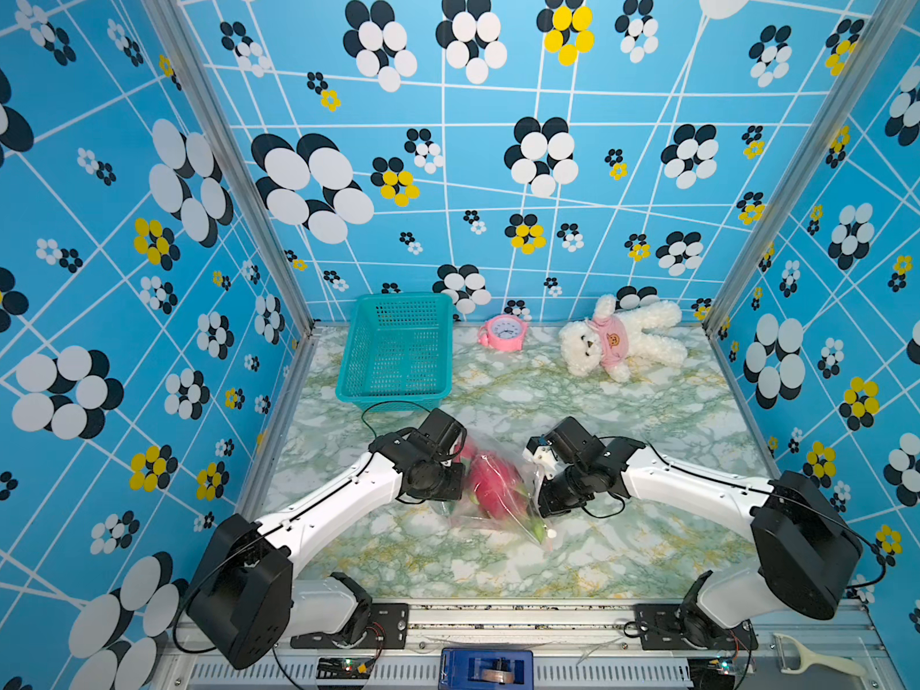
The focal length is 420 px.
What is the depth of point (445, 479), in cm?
73.3
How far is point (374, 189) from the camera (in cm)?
96.7
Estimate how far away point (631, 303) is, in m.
1.221
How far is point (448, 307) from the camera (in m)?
1.131
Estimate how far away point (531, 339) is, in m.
1.194
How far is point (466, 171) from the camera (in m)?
0.933
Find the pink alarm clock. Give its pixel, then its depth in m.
(503, 332), 1.178 m
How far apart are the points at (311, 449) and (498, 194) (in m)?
0.729
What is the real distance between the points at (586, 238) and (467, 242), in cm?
29.9
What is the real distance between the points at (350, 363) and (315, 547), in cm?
62.1
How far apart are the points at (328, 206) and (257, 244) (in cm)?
19.9
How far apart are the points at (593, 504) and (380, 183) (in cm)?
83.7
